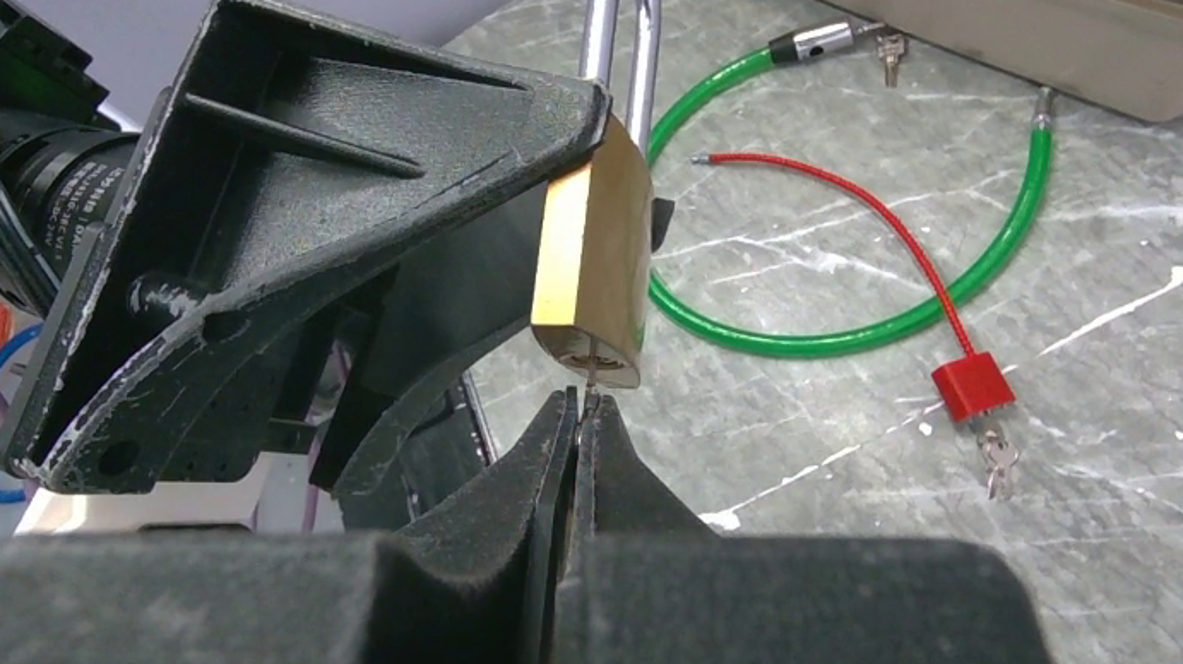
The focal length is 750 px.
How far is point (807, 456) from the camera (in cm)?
44.4
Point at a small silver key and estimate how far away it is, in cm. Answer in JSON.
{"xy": [892, 43], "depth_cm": 52.2}
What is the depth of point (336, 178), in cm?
14.6
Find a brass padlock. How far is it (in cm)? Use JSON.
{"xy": [594, 250], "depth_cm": 13.6}
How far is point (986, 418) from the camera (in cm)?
41.0
